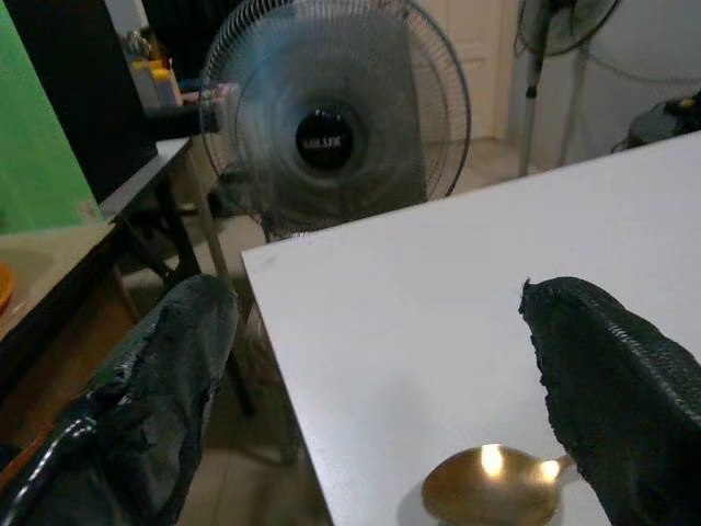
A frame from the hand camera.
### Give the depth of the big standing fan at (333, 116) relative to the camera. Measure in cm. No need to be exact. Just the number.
70

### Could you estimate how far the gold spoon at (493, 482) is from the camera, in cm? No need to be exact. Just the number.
19

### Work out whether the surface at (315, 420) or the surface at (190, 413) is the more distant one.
surface at (315, 420)

